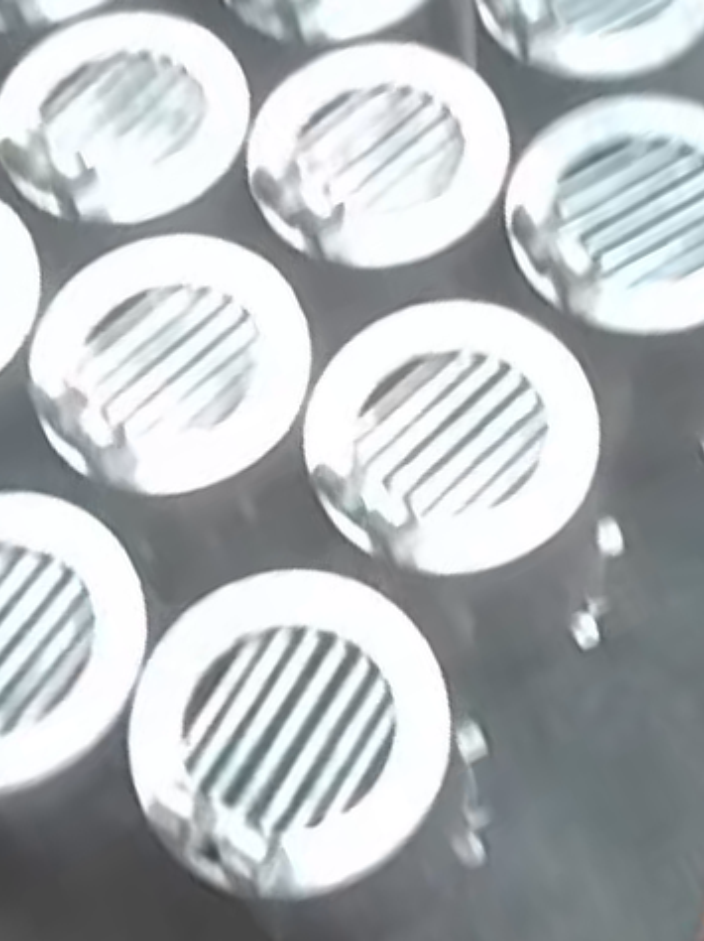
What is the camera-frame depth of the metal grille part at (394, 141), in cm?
47.4
